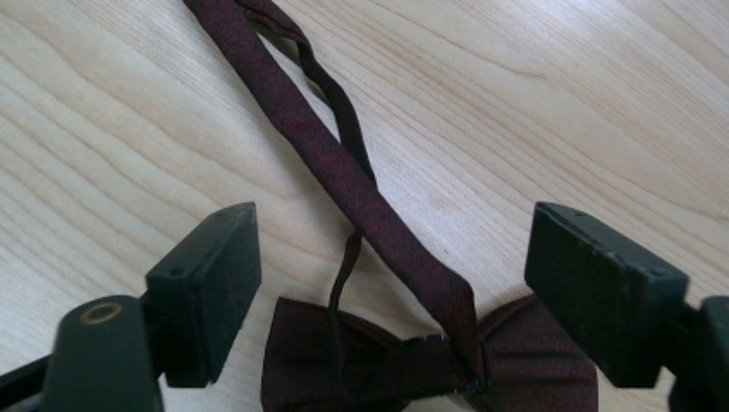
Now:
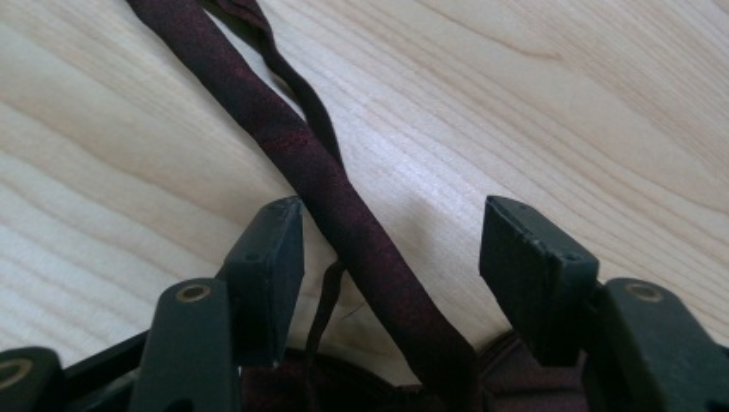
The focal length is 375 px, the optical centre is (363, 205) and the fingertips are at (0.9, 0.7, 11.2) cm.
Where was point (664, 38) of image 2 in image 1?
[631, 65]
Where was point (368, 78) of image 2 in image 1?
[387, 85]
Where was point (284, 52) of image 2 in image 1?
[321, 62]
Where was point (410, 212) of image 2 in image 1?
[420, 195]
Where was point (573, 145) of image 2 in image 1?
[558, 146]
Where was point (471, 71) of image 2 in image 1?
[471, 84]
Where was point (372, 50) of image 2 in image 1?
[391, 65]
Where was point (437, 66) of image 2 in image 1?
[443, 79]
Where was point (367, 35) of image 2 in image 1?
[387, 53]
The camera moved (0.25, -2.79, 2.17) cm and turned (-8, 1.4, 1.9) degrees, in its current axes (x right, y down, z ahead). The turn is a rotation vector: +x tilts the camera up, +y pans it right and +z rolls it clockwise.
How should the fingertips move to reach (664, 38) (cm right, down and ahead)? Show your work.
Same point in image 1: (631, 65)
Lens distortion: small
With the camera's turn undone = (631, 65) rotated by (8, -1.4, -1.9) degrees = (629, -5)
Shift in y = -5 − 38 = -43 px
Pixels from centre = -5 − 205 = -210 px
Depth = (focal length × move down − pixels from centre × move ahead) ÷ shift = (375 × (-2.79) − (-210) × 2.17) ÷ (-43) = (-1046.25 − (-455.7)) ÷ (-43) = -590.55 ÷ (-43) = 13.7 cm
Right of the camera = (x − centre x) × depth ÷ focal length = (664 − 363) × 13.7 ÷ 375 = 11.0 cm
Down from the camera = (y − centre y) × depth ÷ focal length = (38 − 205) × 13.7 ÷ 375 = -6.1 cm
Offset = (right, down, depth) − fingertips = (11.0, -6.1, 13.7) − (0.9, 0.7, 11.2) = (10.1, -6.8, 2.5) cm
Between the fingers? no
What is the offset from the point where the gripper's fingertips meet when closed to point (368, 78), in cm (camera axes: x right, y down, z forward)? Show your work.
Same point in image 1: (387, 85)
Lens distortion: small
With the camera's turn undone = (387, 85) rotated by (8, -1.4, -1.9) degrees = (374, 24)
Shift in y = 24 − 78 = -54 px
Pixels from centre = 24 − 205 = -181 px
Depth = (focal length × move down − pixels from centre × move ahead) ÷ shift = (375 × (-2.79) − (-181) × 2.17) ÷ (-54) = (-1046.25 − (-392.77)) ÷ (-54) = -653.48 ÷ (-54) = 12.1 cm
Right of the camera = (x − centre x) × depth ÷ focal length = (368 − 363) × 12.1 ÷ 375 = 0.2 cm
Down from the camera = (y − centre y) × depth ÷ focal length = (78 − 205) × 12.1 ÷ 375 = -4.1 cm
Offset = (right, down, depth) − fingertips = (0.2, -4.1, 12.1) − (0.9, 0.7, 11.2) = (-0.7, -4.8, 0.9) cm
Between the fingers? no
